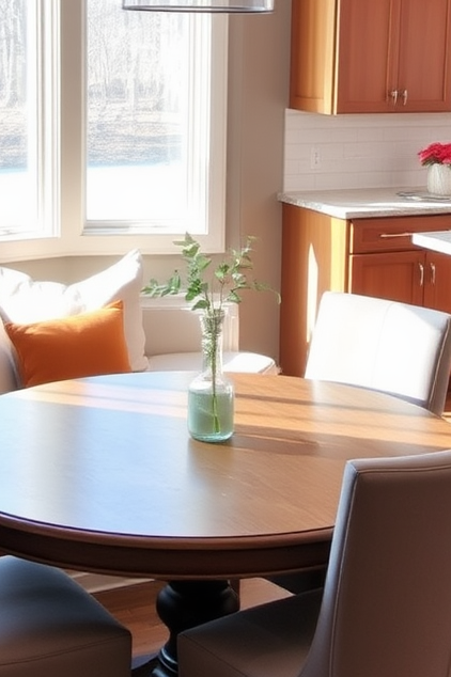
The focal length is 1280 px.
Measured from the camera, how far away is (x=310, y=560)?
2416mm

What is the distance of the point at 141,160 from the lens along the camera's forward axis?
5.23 m

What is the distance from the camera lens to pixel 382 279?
211 inches

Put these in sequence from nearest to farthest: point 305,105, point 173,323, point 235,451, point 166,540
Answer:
point 166,540, point 235,451, point 173,323, point 305,105

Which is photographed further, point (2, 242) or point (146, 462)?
point (2, 242)

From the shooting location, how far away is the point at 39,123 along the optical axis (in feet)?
16.3

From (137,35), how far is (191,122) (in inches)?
16.4

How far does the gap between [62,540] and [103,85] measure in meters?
3.05

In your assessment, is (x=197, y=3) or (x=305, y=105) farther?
(x=305, y=105)

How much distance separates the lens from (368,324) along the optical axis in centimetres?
352

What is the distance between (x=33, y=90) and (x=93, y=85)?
0.26 m

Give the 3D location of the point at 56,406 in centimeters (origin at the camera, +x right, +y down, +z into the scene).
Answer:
(-41, 16, 314)

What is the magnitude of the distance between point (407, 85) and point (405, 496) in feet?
12.3

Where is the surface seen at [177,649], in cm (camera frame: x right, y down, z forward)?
(-10, 62, 265)

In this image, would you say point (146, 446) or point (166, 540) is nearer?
point (166, 540)

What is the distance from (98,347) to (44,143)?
119 centimetres

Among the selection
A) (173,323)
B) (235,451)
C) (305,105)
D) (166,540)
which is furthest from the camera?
(305,105)

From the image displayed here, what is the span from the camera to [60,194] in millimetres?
5015

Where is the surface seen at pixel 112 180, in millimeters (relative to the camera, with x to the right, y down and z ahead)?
(-460, -643, 5188)

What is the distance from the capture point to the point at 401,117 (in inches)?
234

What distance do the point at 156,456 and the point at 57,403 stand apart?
47 centimetres

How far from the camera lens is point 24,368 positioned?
4.10 meters

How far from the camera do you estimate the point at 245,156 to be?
5554 mm
